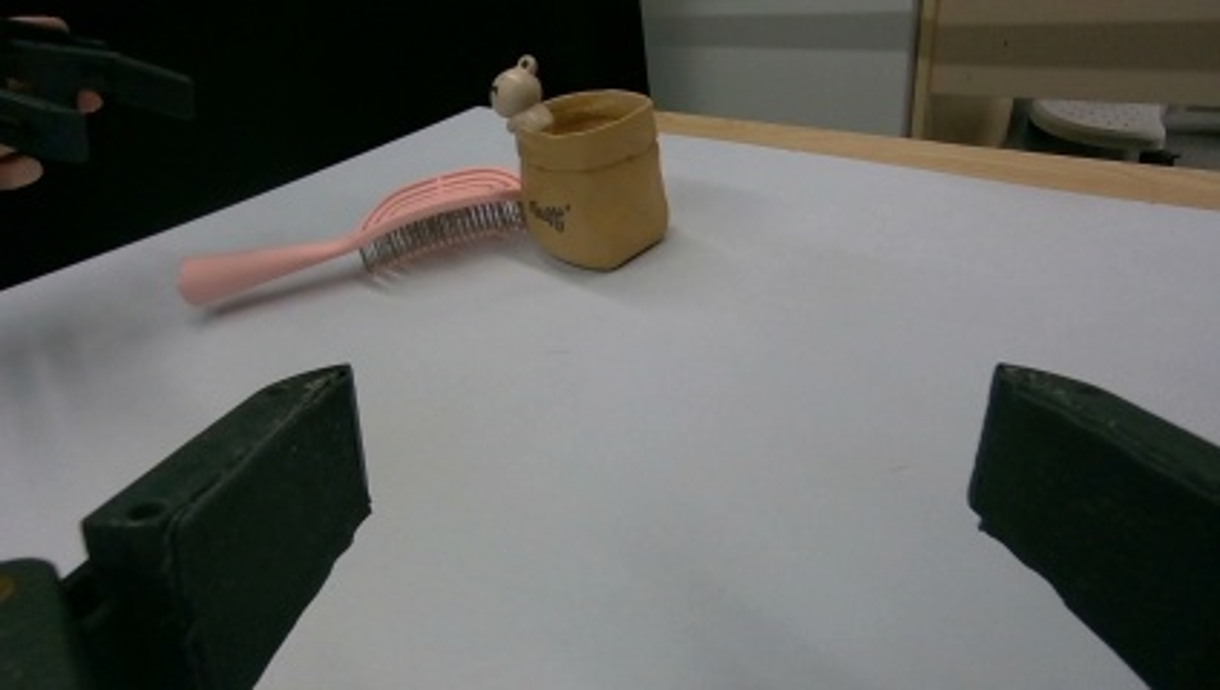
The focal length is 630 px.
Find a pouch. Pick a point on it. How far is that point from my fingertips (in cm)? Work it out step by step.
Where the fingertips would meet: at (658, 380), depth ≈ 11.2 cm
Pouch: at (588, 179), depth ≈ 31.1 cm
Forward = object depth - fingertip depth = 31.1 - 11.2 = 19.9 cm
Right of the fingertips ≈ -1.9 cm
Down from the fingertips ≈ -8.8 cm
Distance = sqrt(forward^2 + right^2 + down^2) = sqrt(19.9^2 + (-1.9)^2 + (-8.8)^2) = 21.8 cm
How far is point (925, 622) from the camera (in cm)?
16.1
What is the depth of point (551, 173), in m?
0.32
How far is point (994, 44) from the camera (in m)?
1.21
